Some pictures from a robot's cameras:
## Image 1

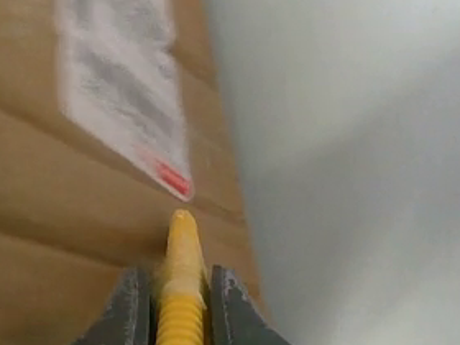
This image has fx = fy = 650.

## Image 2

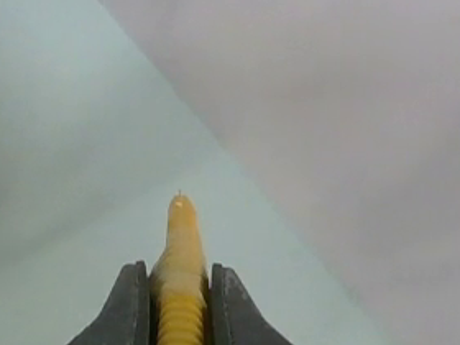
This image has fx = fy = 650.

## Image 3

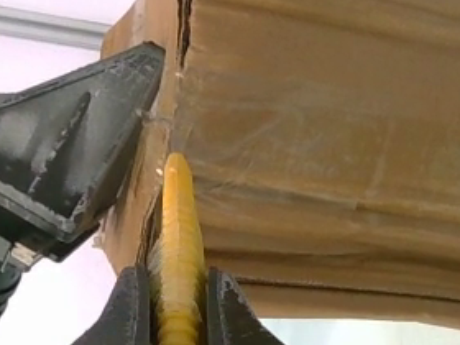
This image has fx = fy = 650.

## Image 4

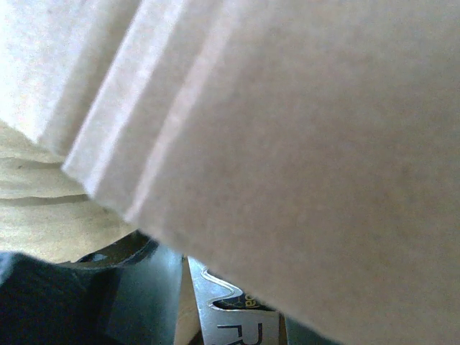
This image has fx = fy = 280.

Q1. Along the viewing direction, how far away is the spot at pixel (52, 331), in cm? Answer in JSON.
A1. {"result_cm": 2.7}

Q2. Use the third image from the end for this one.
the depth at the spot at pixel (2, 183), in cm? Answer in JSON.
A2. {"result_cm": 45.1}

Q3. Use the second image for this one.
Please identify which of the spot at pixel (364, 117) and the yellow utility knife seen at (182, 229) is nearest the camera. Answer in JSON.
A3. {"result": "yellow utility knife seen at (182, 229)"}

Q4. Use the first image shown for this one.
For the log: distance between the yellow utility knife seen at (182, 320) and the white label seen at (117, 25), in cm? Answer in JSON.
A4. {"result_cm": 12.7}

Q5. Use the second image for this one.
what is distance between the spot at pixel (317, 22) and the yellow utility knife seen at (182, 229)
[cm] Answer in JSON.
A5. {"result_cm": 31.3}

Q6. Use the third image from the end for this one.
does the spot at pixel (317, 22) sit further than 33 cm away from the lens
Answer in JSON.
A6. {"result": true}

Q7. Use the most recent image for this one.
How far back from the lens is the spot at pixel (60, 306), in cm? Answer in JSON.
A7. {"result_cm": 3.0}

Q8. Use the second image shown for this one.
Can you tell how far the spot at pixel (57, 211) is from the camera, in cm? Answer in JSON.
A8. {"result_cm": 45.8}

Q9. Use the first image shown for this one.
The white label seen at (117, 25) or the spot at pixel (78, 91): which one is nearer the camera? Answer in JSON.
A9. {"result": "spot at pixel (78, 91)"}

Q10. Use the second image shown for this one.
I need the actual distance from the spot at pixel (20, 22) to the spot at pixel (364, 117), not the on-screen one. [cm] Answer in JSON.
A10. {"result_cm": 29.7}

